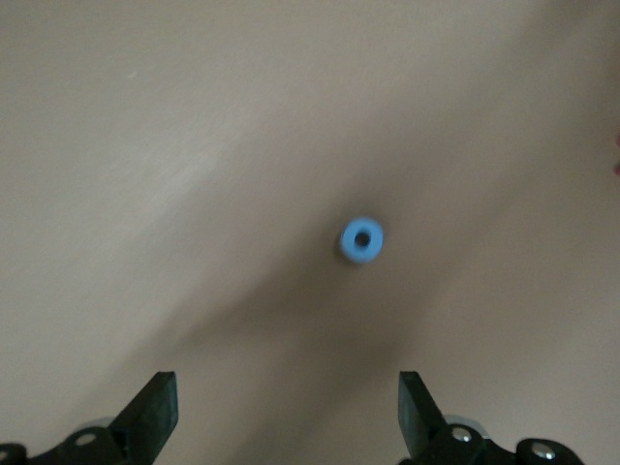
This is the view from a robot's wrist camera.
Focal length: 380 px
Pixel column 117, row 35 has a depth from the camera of 7.9 inches.
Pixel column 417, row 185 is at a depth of 9.4 inches.
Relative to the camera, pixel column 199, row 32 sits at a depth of 8.2 inches.
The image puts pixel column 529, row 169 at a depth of 9.9 inches.
